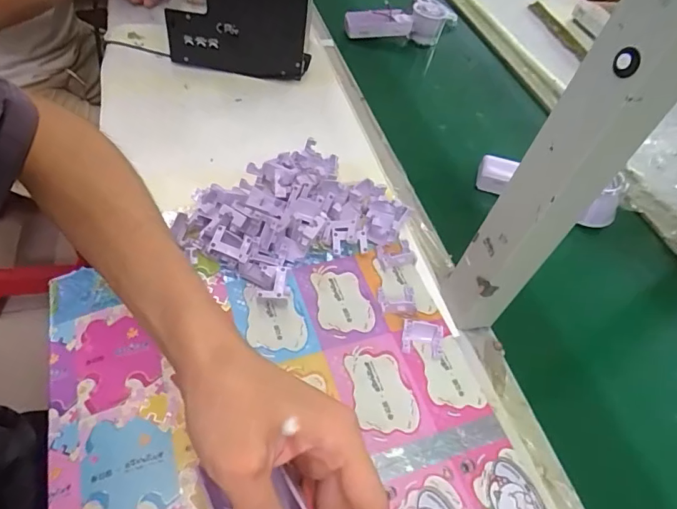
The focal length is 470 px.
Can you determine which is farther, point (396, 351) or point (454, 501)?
point (396, 351)

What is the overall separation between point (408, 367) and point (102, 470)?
9.76 inches

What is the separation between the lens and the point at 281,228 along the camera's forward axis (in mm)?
459

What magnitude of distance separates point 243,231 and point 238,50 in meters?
0.304

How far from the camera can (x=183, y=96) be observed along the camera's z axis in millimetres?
610

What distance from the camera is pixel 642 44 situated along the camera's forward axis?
0.806 ft

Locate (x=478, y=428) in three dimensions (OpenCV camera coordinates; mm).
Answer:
(112, 139, 391)

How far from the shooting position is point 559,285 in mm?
602

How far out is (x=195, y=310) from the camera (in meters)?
0.247

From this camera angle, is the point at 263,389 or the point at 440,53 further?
the point at 440,53

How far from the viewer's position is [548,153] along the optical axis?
31.4 cm

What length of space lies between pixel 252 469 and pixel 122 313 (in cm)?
25.7

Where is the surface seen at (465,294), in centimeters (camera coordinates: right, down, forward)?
(11.2, 3.5, 42.8)

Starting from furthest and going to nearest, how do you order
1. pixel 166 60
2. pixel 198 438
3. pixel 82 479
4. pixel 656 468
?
pixel 166 60 > pixel 656 468 > pixel 82 479 > pixel 198 438

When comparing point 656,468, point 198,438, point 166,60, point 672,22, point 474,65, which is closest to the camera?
point 198,438

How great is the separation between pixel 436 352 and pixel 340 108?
0.364 metres

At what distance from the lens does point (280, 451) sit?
0.722 feet

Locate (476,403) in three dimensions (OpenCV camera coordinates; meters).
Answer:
(0.114, 0.123, 0.403)

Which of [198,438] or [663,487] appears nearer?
[198,438]

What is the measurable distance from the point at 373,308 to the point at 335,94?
34.8 centimetres

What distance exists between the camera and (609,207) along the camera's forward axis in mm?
568

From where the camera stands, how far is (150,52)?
2.151ft

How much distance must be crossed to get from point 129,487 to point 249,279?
18.9 centimetres
